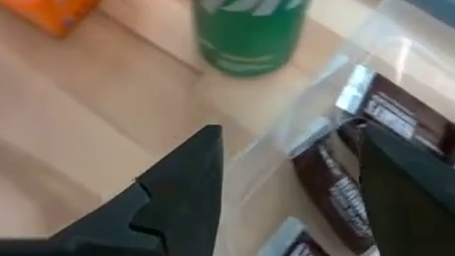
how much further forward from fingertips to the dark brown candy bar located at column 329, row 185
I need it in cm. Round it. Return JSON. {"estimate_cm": 8}
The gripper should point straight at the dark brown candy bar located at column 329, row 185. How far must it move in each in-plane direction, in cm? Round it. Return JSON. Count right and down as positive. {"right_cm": 2, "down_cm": 7}
